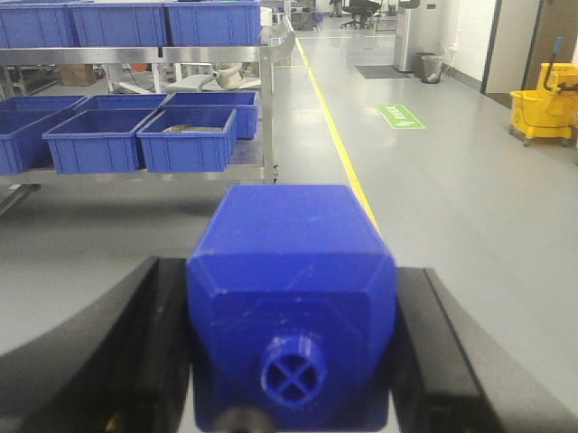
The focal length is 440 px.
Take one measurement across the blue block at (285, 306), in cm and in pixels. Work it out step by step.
Physical size ≈ 4.2 cm
Endpoints: (189, 306), (396, 306)
Size in pixels = 396 − 189 = 207 px
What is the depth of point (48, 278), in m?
1.847
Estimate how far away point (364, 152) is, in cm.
316.2
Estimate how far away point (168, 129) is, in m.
1.823
